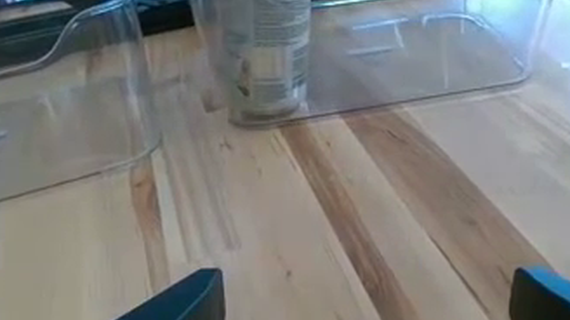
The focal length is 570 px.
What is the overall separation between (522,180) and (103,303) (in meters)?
0.237

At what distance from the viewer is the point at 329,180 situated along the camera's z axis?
34.1cm

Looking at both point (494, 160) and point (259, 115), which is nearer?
point (494, 160)

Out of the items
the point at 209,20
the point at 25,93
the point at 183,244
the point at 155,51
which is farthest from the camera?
the point at 155,51

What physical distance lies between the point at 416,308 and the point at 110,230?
0.180m

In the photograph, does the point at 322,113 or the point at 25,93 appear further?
the point at 322,113

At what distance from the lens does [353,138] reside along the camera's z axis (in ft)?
1.232

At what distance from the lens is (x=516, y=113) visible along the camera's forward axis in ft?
1.228

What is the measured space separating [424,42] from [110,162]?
8.96 inches

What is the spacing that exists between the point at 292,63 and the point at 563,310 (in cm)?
31.3

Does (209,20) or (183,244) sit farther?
(209,20)

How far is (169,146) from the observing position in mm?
397

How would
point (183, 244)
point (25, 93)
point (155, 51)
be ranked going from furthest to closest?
1. point (155, 51)
2. point (25, 93)
3. point (183, 244)

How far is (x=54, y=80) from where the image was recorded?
1.119 ft

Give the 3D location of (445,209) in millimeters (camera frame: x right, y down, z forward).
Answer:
(89, 27, 304)

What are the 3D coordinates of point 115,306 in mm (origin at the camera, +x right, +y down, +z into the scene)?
(-83, 72, 279)

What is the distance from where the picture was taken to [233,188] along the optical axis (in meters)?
0.347

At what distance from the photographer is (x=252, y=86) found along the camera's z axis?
38.7 centimetres

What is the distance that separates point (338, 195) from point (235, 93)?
118mm

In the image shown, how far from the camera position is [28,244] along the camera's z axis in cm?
32.8

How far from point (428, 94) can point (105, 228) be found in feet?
0.784

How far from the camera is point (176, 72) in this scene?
49.7 cm

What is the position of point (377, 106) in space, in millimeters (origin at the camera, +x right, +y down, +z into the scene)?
(67, -38, 405)
